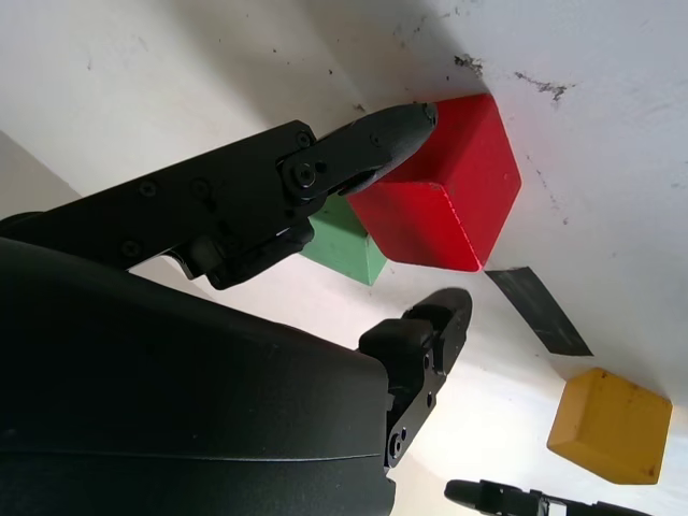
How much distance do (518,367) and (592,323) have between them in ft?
0.34

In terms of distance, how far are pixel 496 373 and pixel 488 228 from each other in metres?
0.23

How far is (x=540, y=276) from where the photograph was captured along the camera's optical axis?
8.71 inches

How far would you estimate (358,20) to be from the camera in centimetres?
15.8

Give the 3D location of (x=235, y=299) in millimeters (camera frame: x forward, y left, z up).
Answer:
(615, 171, -59)

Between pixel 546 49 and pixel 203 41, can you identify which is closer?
pixel 546 49

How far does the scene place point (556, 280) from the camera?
217mm

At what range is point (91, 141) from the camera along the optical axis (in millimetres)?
413

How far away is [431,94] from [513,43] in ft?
0.12

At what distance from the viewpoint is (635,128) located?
137 mm

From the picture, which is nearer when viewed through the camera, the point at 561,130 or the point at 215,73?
the point at 561,130

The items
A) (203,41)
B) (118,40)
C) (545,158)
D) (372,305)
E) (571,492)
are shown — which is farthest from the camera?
(571,492)

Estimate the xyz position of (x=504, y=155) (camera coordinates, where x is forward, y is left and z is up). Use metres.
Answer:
(0.162, -0.058, 0.040)

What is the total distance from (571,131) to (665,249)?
0.07 m

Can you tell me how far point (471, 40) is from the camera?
5.56 inches

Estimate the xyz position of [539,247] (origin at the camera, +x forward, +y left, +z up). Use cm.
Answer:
(20.5, -9.0, 0.6)

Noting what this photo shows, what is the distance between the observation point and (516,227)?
201 millimetres

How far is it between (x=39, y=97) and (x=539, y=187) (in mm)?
447

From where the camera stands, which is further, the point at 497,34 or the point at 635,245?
the point at 635,245

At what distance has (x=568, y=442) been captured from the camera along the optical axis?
25.0cm

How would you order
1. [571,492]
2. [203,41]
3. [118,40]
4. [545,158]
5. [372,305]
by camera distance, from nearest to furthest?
[545,158], [203,41], [118,40], [372,305], [571,492]

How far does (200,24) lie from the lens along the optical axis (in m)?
0.20

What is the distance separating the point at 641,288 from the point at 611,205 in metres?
0.05
